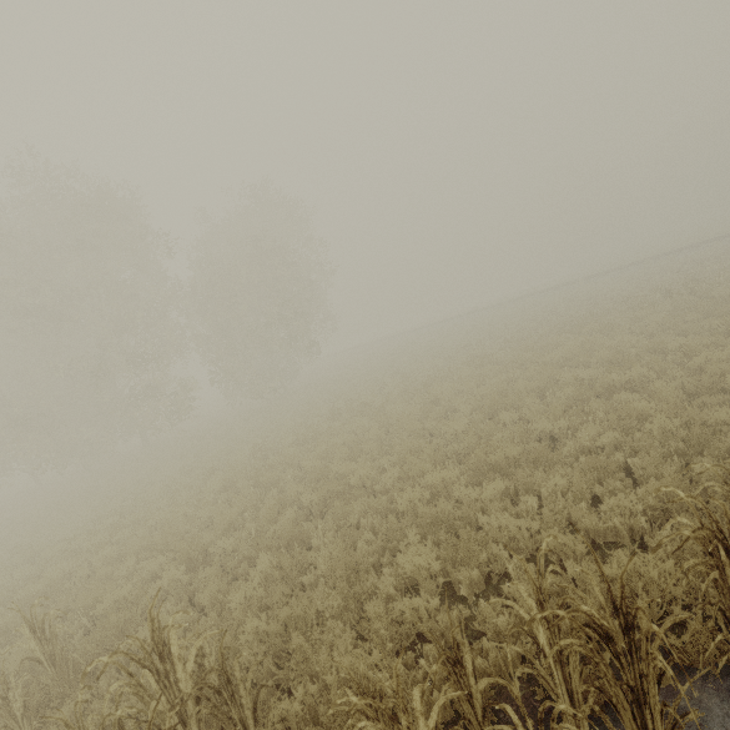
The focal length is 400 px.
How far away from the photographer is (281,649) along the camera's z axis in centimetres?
523

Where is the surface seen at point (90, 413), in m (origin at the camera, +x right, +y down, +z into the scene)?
(-16.90, 3.01, 24.16)

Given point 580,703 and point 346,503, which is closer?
point 580,703

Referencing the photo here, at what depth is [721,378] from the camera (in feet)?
26.5

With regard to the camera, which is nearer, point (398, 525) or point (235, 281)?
point (398, 525)

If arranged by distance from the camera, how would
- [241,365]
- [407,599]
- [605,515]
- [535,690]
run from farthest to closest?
[241,365]
[605,515]
[407,599]
[535,690]

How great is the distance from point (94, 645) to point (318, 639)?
387cm

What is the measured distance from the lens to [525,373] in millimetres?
12932

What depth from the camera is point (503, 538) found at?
564 cm

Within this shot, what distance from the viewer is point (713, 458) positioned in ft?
18.4

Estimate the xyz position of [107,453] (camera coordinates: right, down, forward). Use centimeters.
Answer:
(-1594, 550, 2436)

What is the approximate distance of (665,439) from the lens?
6.94 metres

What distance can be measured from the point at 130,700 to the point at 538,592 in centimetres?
504

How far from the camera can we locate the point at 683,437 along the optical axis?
6540 mm

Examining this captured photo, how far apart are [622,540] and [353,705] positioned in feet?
13.8

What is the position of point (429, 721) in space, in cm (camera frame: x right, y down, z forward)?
(46, 254, 285)

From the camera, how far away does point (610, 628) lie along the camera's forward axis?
2724mm

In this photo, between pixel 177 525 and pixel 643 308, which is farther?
pixel 643 308

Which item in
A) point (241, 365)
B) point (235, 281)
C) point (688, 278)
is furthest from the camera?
point (241, 365)
